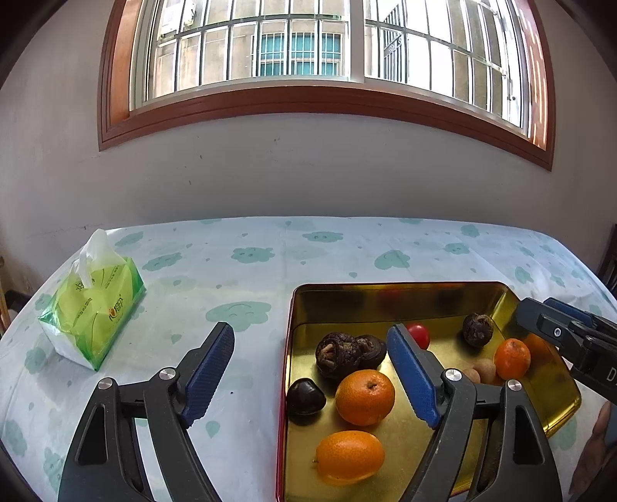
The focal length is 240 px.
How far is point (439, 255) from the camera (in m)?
0.351
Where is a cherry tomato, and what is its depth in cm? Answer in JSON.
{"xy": [418, 331], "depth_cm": 17.9}
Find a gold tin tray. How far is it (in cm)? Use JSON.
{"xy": [354, 309], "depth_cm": 21.6}
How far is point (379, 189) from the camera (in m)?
0.553
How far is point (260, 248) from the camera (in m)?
0.355
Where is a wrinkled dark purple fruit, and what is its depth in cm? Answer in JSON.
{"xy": [337, 353], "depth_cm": 16.2}
